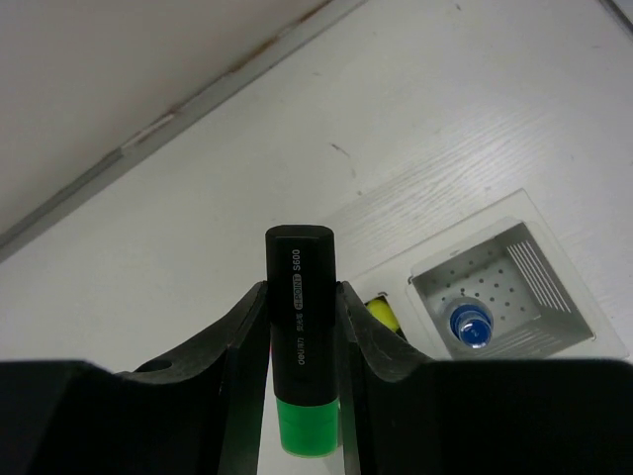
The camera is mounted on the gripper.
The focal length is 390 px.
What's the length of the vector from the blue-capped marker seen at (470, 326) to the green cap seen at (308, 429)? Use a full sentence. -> Going straight from the blue-capped marker seen at (470, 326) to the green cap seen at (308, 429) covers 10.7 centimeters.
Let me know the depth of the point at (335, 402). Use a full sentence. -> The estimated depth of the point at (335, 402) from the camera is 15.9 centimeters.
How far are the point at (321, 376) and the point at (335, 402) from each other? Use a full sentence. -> The straight-line distance between the point at (321, 376) and the point at (335, 402) is 1.8 centimeters.
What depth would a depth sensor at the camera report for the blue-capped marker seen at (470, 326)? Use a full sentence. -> The depth of the blue-capped marker seen at (470, 326) is 21.2 centimeters.
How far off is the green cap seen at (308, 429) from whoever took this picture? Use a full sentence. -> The distance from the camera to the green cap seen at (308, 429) is 15.7 centimeters.
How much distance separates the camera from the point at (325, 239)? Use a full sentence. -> The camera is separated from the point at (325, 239) by 13.9 centimeters.
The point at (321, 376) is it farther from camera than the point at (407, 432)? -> yes
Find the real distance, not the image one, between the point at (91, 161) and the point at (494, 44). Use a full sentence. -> Taking depth into account, the point at (91, 161) and the point at (494, 44) are 46.6 centimeters apart.
